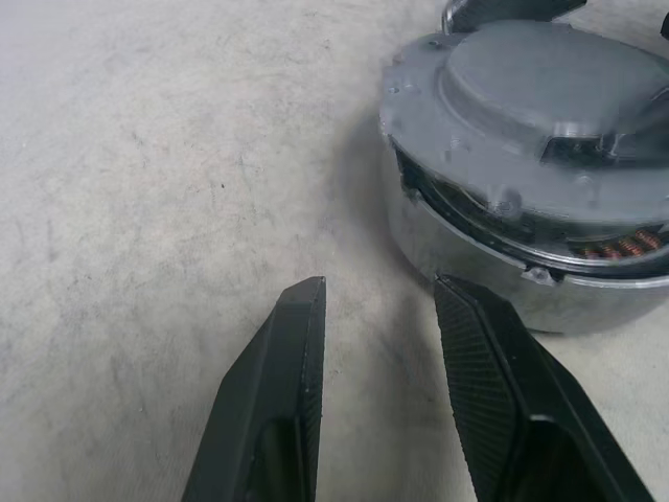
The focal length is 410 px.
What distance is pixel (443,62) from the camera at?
Around 0.121 m
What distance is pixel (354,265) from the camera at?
Around 0.116 m
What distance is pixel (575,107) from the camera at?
Around 0.085 m
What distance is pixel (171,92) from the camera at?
Around 0.168 m
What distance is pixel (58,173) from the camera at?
Around 0.142 m
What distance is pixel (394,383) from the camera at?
Around 0.096 m
